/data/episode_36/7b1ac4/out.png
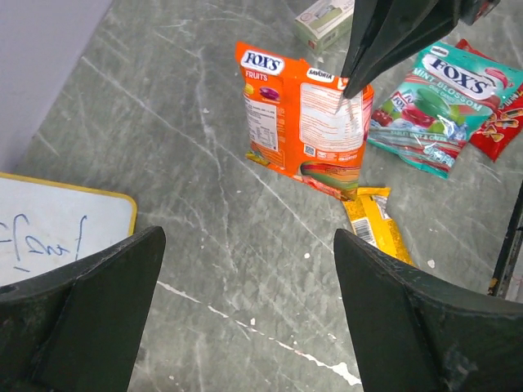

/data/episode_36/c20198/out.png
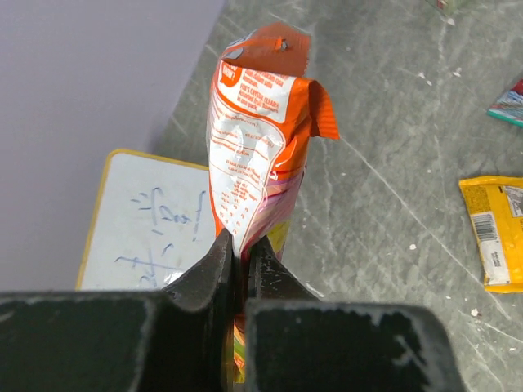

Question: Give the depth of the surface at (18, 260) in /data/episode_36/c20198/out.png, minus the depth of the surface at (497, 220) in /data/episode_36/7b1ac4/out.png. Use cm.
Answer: 10.7cm

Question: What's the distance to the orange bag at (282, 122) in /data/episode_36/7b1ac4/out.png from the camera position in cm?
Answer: 28.8cm

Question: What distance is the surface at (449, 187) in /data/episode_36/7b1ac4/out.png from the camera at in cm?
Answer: 43.0cm

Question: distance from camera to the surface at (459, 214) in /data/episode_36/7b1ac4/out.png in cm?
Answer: 42.1cm

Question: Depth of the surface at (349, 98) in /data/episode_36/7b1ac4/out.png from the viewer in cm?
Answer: 24.1cm

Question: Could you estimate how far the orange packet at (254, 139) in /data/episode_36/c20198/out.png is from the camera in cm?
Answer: 10.4cm

